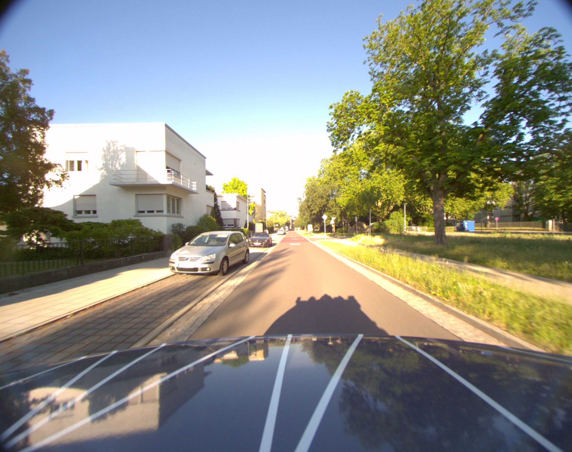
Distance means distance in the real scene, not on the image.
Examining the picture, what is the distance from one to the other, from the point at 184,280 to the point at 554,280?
1050cm

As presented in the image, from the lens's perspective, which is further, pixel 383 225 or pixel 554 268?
pixel 383 225

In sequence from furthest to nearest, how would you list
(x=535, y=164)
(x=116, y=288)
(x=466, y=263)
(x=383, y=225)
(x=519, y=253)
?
1. (x=383, y=225)
2. (x=535, y=164)
3. (x=519, y=253)
4. (x=466, y=263)
5. (x=116, y=288)

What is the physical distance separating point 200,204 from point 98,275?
15.7 metres

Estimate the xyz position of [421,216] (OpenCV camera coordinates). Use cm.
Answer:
(3021, -217, 4625)

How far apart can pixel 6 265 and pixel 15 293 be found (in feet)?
21.9

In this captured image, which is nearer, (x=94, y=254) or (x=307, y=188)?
(x=94, y=254)

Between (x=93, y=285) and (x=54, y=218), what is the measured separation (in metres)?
5.58

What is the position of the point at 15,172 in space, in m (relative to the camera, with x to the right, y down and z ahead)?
(-11.10, -2.18, 8.86)

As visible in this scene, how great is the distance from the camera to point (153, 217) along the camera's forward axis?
1613 centimetres

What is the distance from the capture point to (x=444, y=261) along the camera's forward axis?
8952 millimetres

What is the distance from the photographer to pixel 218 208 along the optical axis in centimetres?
3203

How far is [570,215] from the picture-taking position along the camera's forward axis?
24849 millimetres

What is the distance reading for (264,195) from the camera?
75.6 m

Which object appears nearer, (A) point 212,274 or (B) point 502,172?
(A) point 212,274

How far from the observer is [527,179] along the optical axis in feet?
37.5

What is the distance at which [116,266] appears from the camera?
7.91 m

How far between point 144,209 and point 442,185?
20176 millimetres

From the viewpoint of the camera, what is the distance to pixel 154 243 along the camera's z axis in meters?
11.1

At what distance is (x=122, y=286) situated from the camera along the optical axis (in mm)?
6166

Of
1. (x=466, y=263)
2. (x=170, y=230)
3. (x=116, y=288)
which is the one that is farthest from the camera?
(x=170, y=230)

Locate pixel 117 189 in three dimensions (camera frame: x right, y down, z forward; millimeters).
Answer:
(-12770, -2781, 16210)

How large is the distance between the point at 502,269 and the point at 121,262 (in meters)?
13.4
